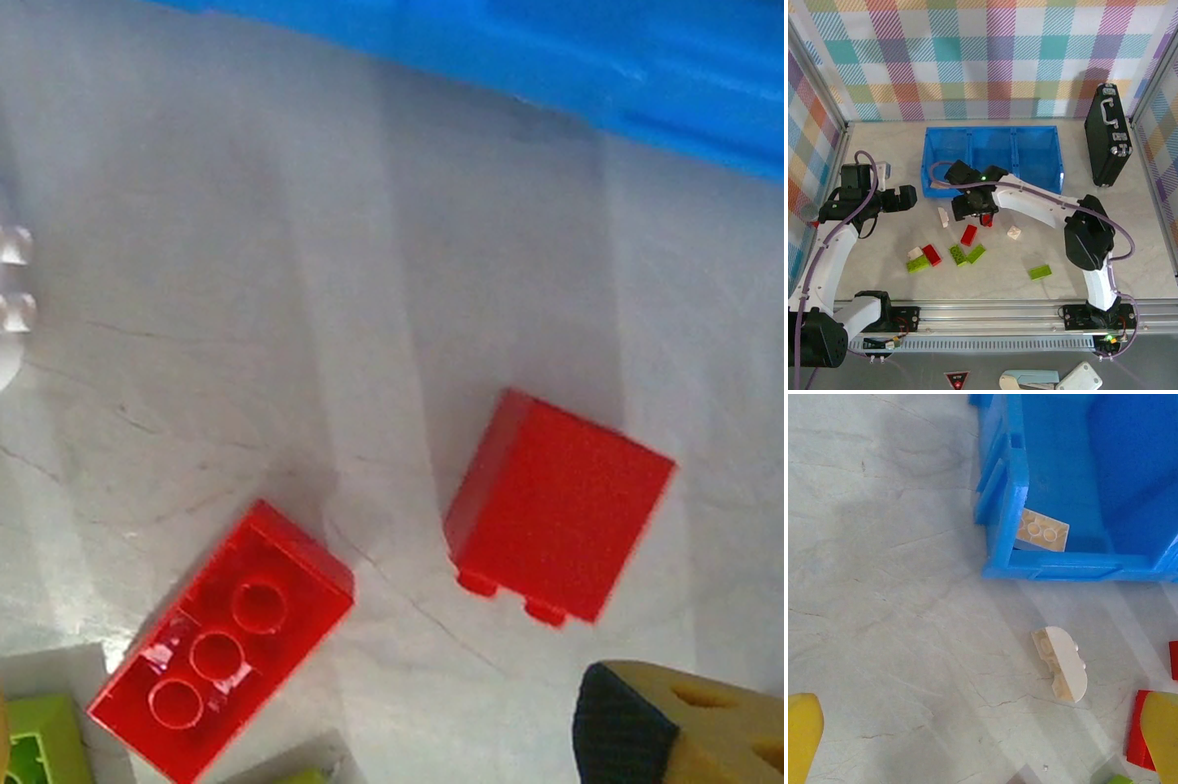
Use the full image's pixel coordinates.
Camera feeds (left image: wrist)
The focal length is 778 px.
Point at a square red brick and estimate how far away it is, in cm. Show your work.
Pixel: (557, 504)
Edges: (515, 593), (593, 421)
Size in pixels = sqrt((593 - 515)^2 + (593 - 421)^2) = 189 px
Physical size ≈ 3.9 cm
Distance from the camera = focal length * physical size / size in pixels = 778 * 3.9 / 189 = 16.1 cm
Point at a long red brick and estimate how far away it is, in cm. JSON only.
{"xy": [224, 639], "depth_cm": 18.1}
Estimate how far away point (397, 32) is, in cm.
13.7
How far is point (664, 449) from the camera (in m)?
0.18
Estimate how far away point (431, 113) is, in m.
0.18
